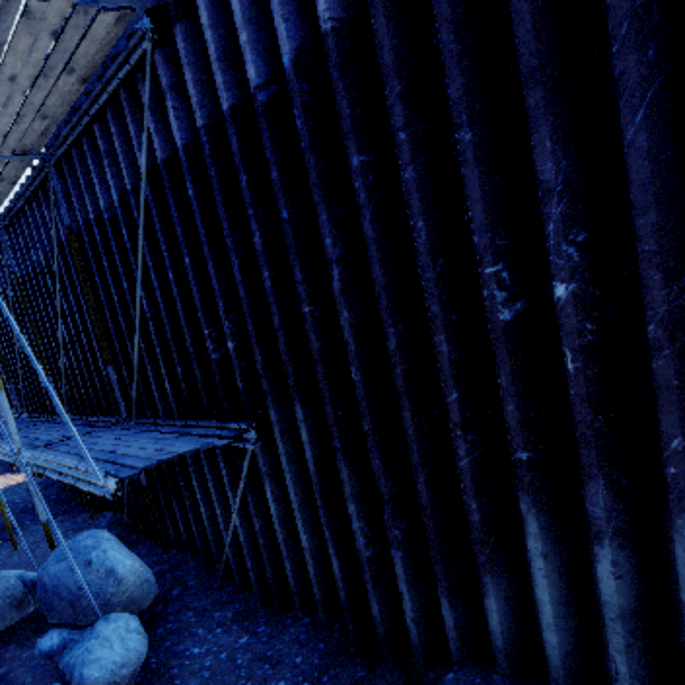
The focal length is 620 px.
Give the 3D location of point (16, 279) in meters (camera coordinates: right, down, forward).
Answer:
(-6.32, -1.14, 12.61)

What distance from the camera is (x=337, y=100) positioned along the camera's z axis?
4.62m

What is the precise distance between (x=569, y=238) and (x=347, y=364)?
7.96ft

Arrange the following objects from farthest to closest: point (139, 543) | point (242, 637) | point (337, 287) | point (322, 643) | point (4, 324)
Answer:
point (4, 324) > point (139, 543) > point (242, 637) > point (322, 643) > point (337, 287)

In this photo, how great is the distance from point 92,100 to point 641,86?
6.53m

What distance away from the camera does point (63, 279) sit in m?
10.9

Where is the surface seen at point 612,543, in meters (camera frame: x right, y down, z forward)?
(1.61, 1.21, 3.54)

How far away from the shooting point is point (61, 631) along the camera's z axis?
23.8ft

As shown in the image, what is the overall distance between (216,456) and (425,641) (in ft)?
12.3

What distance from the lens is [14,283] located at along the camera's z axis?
1334 cm

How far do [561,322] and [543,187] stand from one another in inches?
28.9

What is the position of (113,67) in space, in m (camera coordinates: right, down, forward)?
(-2.36, -2.80, 7.00)

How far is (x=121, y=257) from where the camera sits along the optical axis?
8527 mm

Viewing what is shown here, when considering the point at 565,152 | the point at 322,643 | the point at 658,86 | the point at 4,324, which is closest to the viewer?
the point at 658,86

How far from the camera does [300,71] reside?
4.92 m

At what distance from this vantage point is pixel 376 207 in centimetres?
459

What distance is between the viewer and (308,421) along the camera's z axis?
5874 millimetres

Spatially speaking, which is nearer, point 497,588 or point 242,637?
point 497,588

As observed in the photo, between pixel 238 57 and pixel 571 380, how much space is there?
4.00 m

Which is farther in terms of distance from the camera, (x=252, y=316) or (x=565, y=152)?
(x=252, y=316)

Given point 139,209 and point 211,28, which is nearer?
point 211,28

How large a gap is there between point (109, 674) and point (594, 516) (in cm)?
541

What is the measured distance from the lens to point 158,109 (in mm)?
6866
